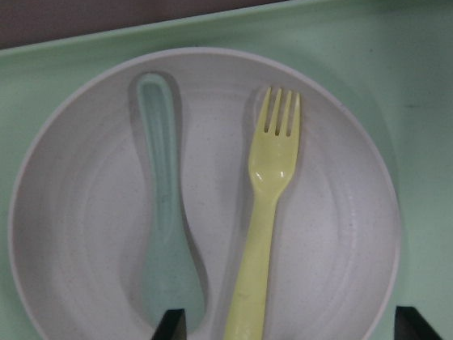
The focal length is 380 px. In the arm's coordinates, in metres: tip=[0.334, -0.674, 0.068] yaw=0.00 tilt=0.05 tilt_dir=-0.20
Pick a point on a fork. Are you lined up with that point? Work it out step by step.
Fork: pixel (272, 159)
Spot straight below the gripper: (276, 273)
Error right in the image: about -0.003 m
Error up in the image: about 0.066 m
Image right, in the arm's axes = (cos(yaw), sin(yaw)) = (cos(0.00), sin(0.00)) = (1.000, 0.000)
Image up, in the arm's axes = (-sin(yaw), cos(yaw)) = (0.000, 1.000)
Move = error right * image right + error up * image up = -0.003 * (1.000, 0.000) + 0.066 * (0.000, 1.000) = (-0.003, 0.066) m
Target = tip + move = (0.334, -0.674) + (-0.003, 0.066) = (0.331, -0.608) m
Length of the move = sqrt((-0.003)^2 + 0.066^2) = 0.066 m
Lined up (within 0.02 m)? 0.066 >= 0.02, so no
